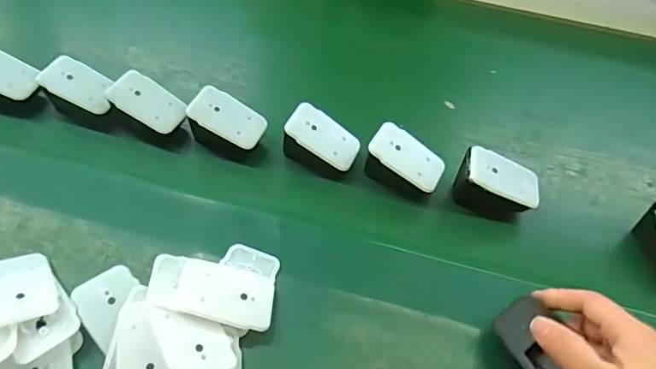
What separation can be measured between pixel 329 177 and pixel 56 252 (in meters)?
0.234

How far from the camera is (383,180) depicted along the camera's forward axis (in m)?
0.473

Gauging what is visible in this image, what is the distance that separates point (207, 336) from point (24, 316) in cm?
12.5

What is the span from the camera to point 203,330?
345mm

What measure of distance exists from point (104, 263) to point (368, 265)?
0.218 m

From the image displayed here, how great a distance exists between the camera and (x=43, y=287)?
1.181 feet

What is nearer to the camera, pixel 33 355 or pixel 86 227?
pixel 33 355

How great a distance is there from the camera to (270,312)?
1.208 feet

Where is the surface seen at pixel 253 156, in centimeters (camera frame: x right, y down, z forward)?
(-7.0, -2.7, 47.6)

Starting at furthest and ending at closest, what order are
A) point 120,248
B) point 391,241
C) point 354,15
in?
point 354,15
point 391,241
point 120,248

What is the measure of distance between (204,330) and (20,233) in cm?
18.4

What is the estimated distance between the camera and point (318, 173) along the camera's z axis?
1.550ft

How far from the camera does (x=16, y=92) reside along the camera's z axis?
0.461 m

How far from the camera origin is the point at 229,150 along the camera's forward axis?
1.556 ft

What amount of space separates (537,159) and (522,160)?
0.045ft

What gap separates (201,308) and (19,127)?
0.930 feet

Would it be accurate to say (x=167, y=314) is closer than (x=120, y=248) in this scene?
Yes

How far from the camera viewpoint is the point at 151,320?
0.337 metres

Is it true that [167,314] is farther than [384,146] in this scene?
No

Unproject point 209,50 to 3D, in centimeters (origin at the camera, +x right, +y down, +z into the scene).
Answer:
(-18.9, -21.3, 80.1)

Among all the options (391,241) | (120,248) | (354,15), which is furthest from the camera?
(354,15)

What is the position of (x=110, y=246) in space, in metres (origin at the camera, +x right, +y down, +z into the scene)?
(-0.173, 0.049, 0.402)

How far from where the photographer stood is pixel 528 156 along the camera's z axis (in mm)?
499
